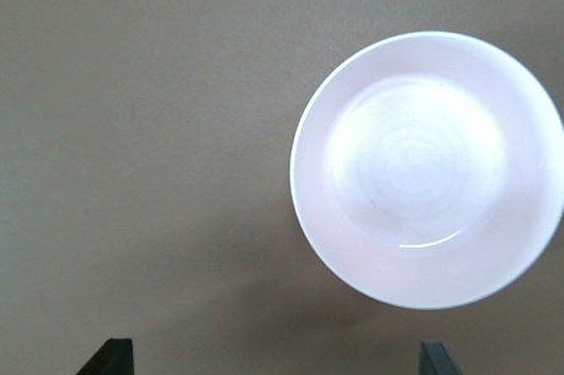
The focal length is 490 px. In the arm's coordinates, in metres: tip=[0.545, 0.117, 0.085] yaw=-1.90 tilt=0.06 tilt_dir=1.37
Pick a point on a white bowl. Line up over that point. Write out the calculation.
White bowl: pixel (432, 149)
Where the gripper would land: (300, 269)
Gap right in the picture ≈ 0.068 m
Gap up in the picture ≈ 0.062 m
Picture right, in the arm's axes = (cos(yaw), sin(yaw)) = (cos(-1.90), sin(-1.90)) = (-0.323, -0.946)
Picture up, in the arm's axes = (-sin(yaw), cos(yaw)) = (0.946, -0.323)
Move = gap right × picture right + gap up × picture up = 0.068 × (-0.323, -0.946) + 0.062 × (0.946, -0.323) = (0.037, -0.084) m
Goal = tip + move = (0.545, 0.117) + (0.037, -0.084) = (0.582, 0.033) m
Length of the move = √(0.037² + (-0.084)²) = 0.092 m
Lined up before the move (within 0.02 m)? 0.092 ≥ 0.02, so no
